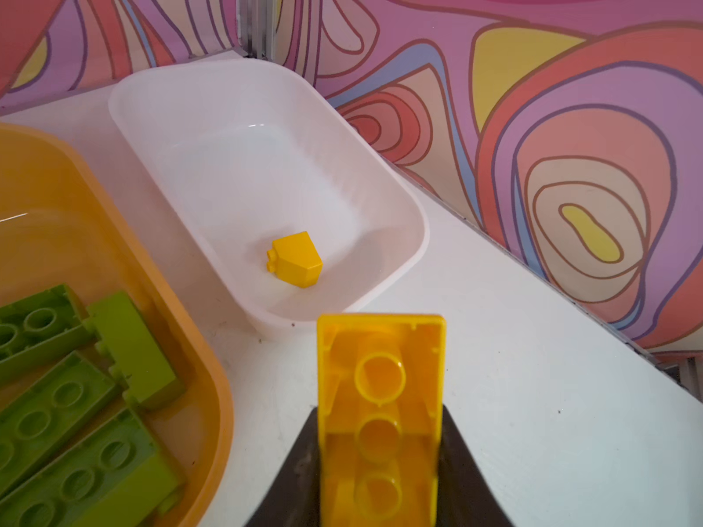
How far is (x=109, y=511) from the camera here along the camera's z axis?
142mm

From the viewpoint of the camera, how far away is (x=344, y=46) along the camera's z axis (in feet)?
1.269

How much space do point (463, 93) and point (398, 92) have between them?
8.7cm

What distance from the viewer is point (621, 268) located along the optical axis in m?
0.341

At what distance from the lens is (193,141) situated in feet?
0.965

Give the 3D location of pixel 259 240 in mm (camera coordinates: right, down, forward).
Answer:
(-80, -19, 266)

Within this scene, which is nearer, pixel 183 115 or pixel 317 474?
pixel 317 474

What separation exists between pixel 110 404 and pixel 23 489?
0.041m

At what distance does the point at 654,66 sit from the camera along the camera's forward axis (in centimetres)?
22.9

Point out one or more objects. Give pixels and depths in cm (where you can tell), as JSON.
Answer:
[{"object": "yellow-orange container", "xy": [219, 396], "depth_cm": 14.5}, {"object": "white container", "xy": [420, 229], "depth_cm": 24.0}, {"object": "yellow lego", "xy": [379, 365]}]

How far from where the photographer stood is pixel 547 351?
0.290m

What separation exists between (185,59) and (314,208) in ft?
0.935

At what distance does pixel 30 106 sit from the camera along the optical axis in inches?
11.59

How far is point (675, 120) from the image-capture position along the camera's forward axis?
0.239 meters

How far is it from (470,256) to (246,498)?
11.09 inches

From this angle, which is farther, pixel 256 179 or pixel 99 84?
pixel 99 84

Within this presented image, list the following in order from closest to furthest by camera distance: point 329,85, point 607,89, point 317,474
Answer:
point 317,474, point 607,89, point 329,85

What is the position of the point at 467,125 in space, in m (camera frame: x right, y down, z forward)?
(0.143, -0.158, 0.350)
